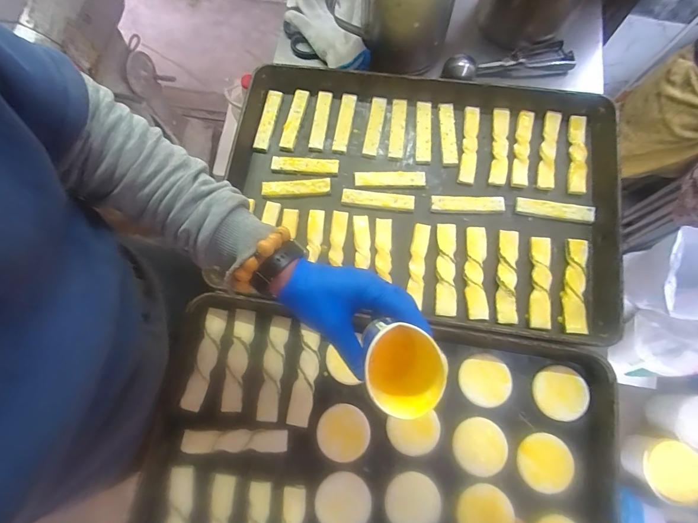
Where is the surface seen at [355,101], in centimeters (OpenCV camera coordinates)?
(1.1, -27.8, 63.4)

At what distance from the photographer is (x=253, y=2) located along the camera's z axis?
2.15 metres

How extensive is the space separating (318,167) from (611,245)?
0.46 m

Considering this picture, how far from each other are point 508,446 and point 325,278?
357 mm

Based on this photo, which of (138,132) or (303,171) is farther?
(303,171)

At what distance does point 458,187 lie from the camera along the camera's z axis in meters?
0.59

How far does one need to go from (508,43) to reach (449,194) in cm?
31.4

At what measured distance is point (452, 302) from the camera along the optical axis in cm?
54.8

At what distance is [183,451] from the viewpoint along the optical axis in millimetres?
501

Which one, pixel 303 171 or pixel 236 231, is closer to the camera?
pixel 236 231

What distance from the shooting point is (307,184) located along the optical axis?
1.966ft

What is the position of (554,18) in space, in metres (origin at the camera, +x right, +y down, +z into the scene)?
(0.339, -0.400, 0.602)

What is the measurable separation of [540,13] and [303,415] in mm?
722

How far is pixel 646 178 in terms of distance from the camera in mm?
1960

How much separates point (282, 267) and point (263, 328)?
21.9cm

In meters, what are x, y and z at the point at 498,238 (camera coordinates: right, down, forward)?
(0.233, -0.037, 0.572)

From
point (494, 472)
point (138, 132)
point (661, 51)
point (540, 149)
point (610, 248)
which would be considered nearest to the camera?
point (138, 132)

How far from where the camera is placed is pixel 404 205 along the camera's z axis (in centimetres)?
58.5

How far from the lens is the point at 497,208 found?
1.903 feet

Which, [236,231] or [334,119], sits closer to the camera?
[236,231]

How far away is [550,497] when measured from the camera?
0.48m

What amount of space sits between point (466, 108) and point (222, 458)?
2.181 ft

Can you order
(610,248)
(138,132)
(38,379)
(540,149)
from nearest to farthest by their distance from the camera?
(38,379), (138,132), (610,248), (540,149)
